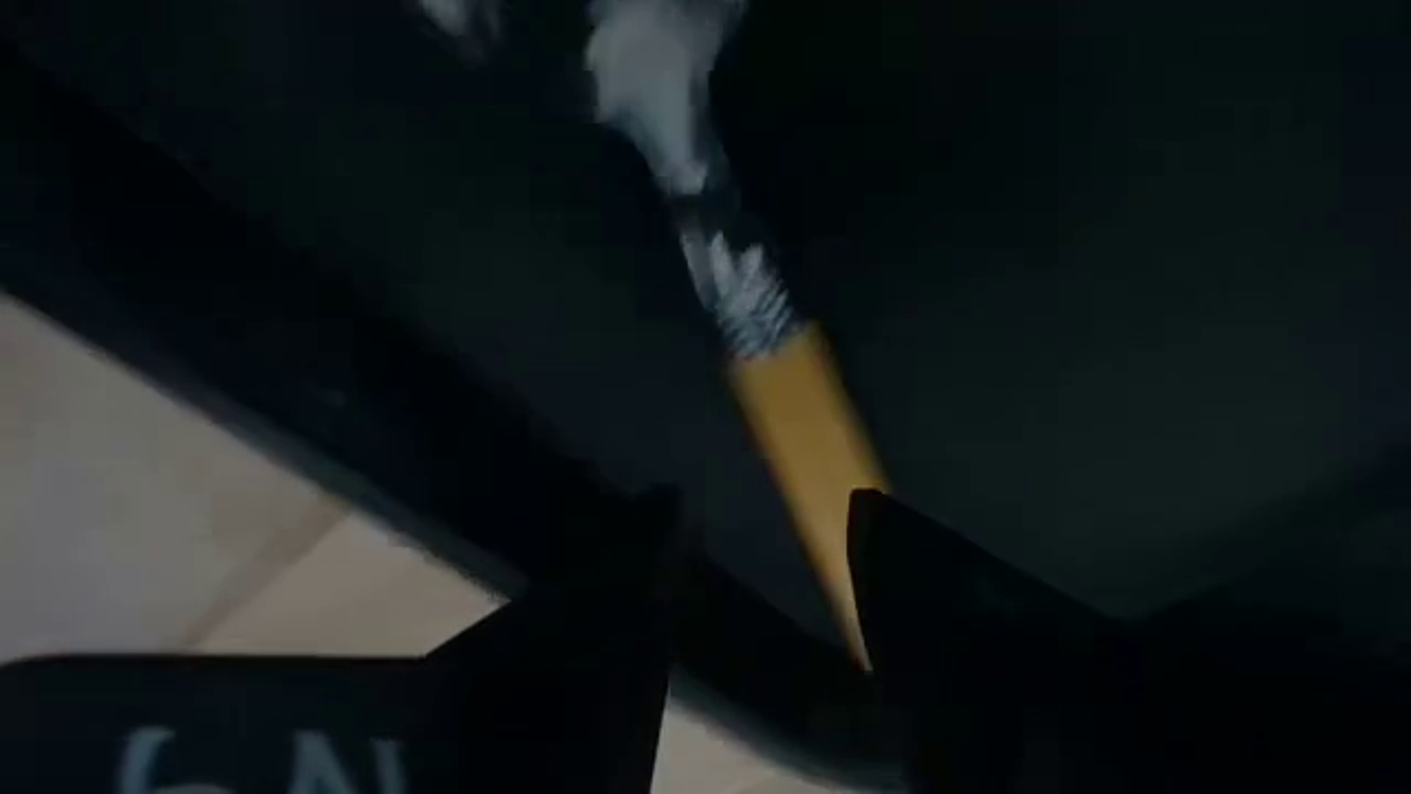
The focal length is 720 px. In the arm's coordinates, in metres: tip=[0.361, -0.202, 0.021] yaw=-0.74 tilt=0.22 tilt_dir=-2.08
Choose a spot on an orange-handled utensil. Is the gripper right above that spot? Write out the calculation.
Orange-handled utensil: at (805, 442)
Going straight down, the gripper lands at: (764, 461)
Offset right in the picture: about 0.007 m
Offset up in the picture: about 0.005 m
Picture right, in the arm's axes = (cos(yaw), sin(yaw)) = (cos(-0.74), sin(-0.74)) = (0.738, -0.674)
Picture up, in the arm's axes = (-sin(yaw), cos(yaw)) = (0.674, 0.738)
Move = offset right * picture right + offset up * picture up = 0.007 * (0.738, -0.674) + 0.005 * (0.674, 0.738) = (0.009, -0.001) m
Target = tip + move = (0.361, -0.202) + (0.009, -0.001) = (0.370, -0.203) m
Length of the move = sqrt(0.009^2 + (-0.001)^2) = 0.009 m
Lined up (within 0.02 m)? 0.009 < 0.02, so yes
